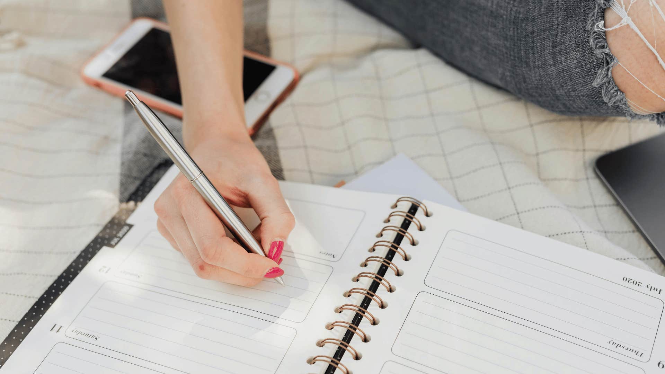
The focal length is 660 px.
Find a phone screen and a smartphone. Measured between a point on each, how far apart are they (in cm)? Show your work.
Phone screen: pixel (163, 70), depth ≈ 49.2 cm
Smartphone: pixel (160, 75), depth ≈ 48.9 cm
Gap across the image ≈ 0.4 cm
Depth gap = 49.2 - 48.9 = 0.3 cm
Distance = sqrt(gap across the image^2 + depth gap^2) = sqrt(0.4^2 + 0.3^2) = 0.5 cm
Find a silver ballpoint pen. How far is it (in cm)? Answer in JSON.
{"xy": [195, 177], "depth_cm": 33.1}
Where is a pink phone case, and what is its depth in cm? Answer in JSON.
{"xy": [173, 109], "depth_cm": 46.5}
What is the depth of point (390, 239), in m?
0.355
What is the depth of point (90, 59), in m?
0.505
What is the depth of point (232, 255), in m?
0.326
